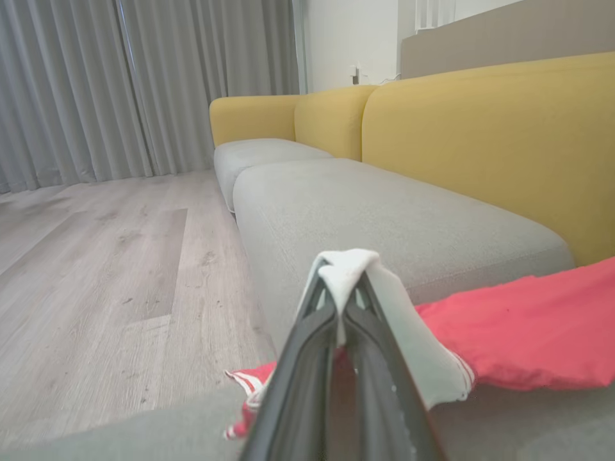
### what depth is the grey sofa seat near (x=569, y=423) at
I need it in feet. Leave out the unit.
0.6

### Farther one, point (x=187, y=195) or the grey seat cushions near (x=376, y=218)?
point (x=187, y=195)

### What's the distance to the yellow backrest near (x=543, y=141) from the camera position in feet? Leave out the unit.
2.1

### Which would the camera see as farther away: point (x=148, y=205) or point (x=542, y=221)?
point (x=148, y=205)

